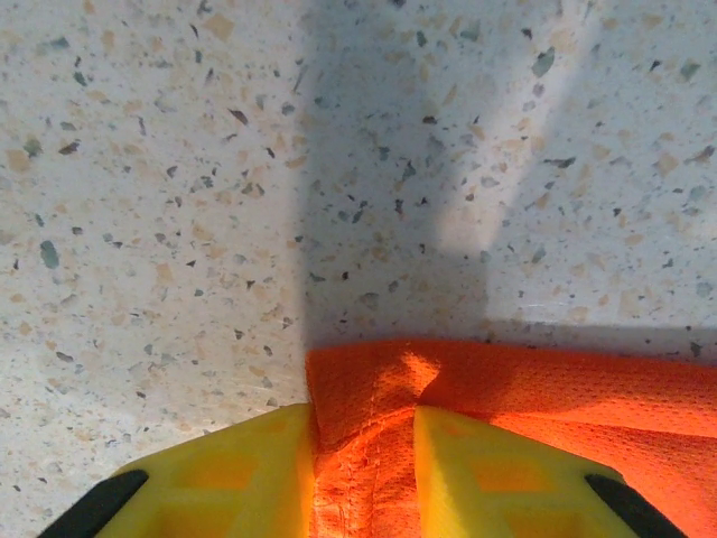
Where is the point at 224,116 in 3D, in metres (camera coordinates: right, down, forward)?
(-0.023, -0.026, 0.074)

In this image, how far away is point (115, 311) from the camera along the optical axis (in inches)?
3.41

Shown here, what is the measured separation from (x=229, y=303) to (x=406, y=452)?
50 millimetres

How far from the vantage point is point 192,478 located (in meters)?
0.066

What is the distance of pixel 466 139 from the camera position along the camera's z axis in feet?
0.244

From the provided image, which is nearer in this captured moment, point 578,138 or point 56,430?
point 578,138

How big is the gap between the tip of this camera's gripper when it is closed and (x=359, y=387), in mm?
13

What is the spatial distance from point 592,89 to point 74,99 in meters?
0.087

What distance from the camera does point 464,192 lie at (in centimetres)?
7.7

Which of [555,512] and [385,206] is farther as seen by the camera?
[385,206]

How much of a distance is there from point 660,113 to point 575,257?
2.7 cm

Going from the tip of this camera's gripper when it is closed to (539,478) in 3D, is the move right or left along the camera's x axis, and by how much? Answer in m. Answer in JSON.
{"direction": "right", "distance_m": 0.026}

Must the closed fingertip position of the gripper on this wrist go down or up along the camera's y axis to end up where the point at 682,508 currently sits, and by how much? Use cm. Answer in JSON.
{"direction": "down", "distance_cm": 1.9}

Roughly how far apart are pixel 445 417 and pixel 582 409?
0.028 metres

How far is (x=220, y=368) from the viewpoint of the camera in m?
0.090

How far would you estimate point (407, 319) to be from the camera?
0.085 meters

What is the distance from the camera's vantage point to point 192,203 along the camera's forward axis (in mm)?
79

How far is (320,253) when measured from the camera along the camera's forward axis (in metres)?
0.082

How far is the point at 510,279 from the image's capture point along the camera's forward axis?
3.23 inches

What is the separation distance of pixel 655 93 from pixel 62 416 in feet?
0.434

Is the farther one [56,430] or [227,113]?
[56,430]

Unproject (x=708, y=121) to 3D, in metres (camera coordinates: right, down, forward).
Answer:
(0.059, -0.025, 0.072)

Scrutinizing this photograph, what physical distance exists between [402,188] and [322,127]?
0.69 inches

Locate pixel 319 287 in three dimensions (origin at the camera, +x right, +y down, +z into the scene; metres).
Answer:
(-0.007, 0.004, 0.084)

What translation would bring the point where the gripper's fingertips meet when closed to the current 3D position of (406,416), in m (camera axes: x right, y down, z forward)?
(0.009, -0.003, -0.002)
